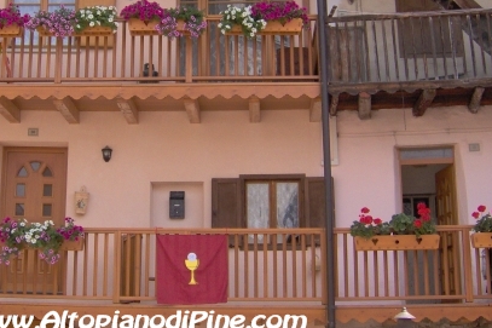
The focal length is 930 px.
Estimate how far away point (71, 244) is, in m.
13.445
